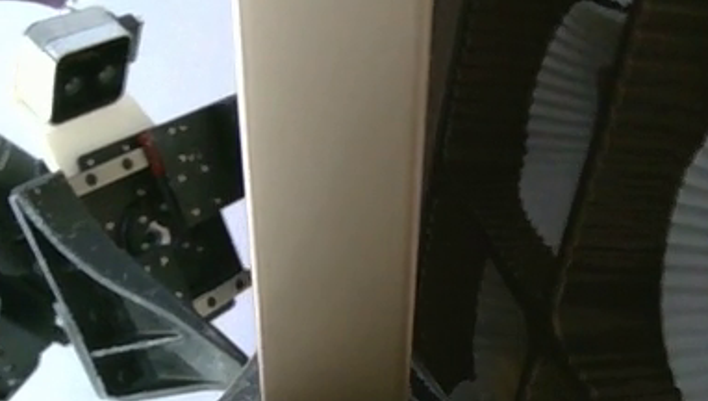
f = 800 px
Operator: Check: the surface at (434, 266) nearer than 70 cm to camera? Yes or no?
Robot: Yes.
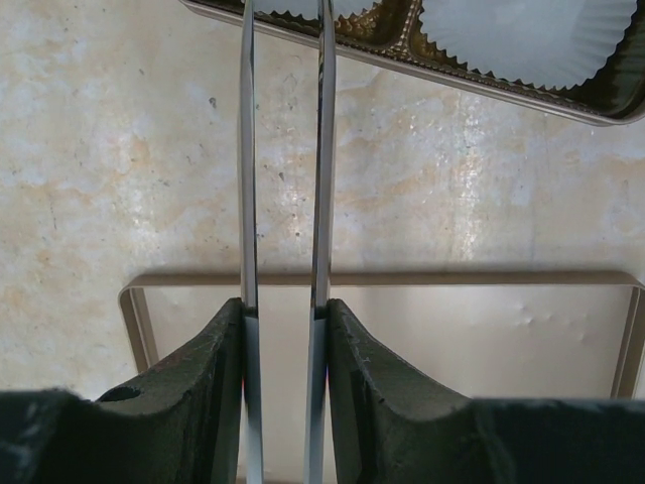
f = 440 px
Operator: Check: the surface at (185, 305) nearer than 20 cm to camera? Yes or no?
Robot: No.
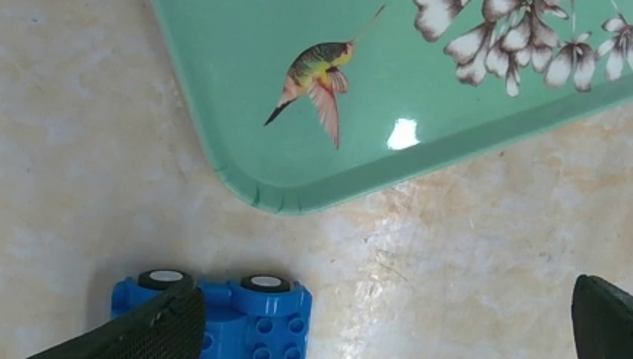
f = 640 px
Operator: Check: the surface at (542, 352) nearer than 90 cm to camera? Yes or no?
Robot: Yes.
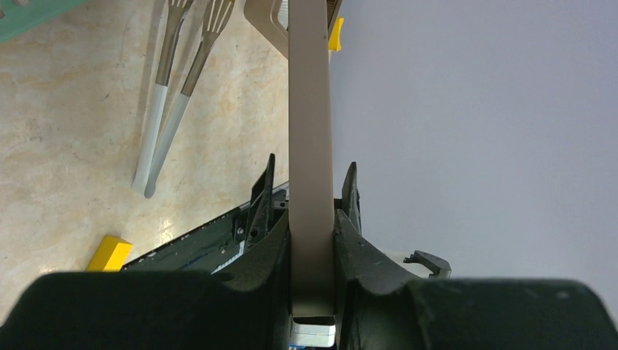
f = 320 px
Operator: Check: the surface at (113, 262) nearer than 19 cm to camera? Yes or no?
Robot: No.
